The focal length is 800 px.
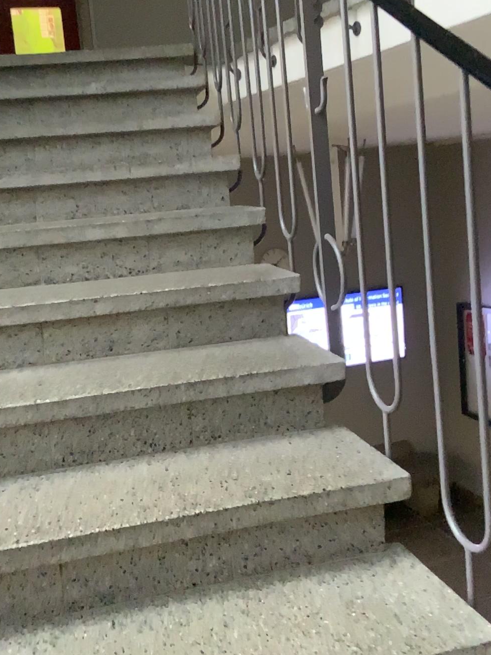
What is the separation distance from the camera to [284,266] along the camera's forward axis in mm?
2138

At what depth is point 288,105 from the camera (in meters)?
2.06

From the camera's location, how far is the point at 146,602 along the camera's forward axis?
56.0 inches

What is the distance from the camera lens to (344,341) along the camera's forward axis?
1758mm

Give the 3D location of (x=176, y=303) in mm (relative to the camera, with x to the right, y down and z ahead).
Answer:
(-172, -59, 1974)

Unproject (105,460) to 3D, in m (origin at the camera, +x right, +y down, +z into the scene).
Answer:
(-0.30, 0.28, 1.68)

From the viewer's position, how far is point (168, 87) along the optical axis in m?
2.96

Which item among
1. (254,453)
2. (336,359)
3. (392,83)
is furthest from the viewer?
(392,83)

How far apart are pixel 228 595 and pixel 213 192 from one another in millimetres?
1394

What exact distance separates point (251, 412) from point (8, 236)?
3.03 feet

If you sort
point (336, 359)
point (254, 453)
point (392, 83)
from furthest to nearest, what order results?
point (392, 83)
point (336, 359)
point (254, 453)

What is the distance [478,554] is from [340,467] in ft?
0.95

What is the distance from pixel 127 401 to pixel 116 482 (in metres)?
0.18

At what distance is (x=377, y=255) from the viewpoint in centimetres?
175

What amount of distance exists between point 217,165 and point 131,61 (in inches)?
34.3

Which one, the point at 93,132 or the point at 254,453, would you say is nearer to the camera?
the point at 254,453

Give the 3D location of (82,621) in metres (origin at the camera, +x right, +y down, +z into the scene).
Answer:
(-0.28, 0.50, 1.37)

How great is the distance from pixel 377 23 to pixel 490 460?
1.65 meters

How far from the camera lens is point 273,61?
201cm

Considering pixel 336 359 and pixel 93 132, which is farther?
pixel 93 132

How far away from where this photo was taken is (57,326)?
6.40ft

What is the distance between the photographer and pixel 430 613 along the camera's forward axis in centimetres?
134

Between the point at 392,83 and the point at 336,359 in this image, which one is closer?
the point at 336,359
